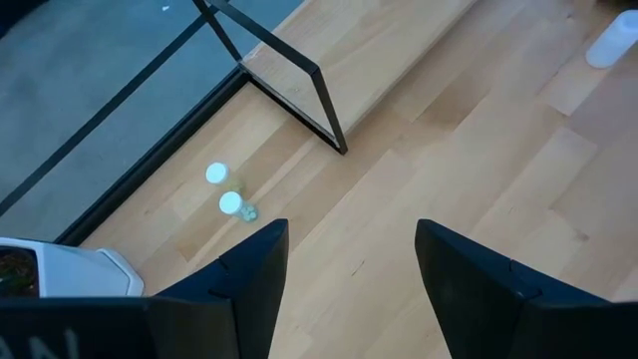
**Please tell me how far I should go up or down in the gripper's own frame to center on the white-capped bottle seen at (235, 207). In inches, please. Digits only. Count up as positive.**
-3.9

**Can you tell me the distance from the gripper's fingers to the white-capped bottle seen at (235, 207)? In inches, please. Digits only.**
11.2

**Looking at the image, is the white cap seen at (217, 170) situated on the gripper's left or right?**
left

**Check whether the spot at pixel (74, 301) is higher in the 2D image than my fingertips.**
no

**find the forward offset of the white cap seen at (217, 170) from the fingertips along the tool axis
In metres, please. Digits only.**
0.277

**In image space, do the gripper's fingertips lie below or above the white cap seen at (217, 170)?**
below

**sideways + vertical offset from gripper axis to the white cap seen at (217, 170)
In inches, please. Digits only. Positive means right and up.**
-5.4, -2.5

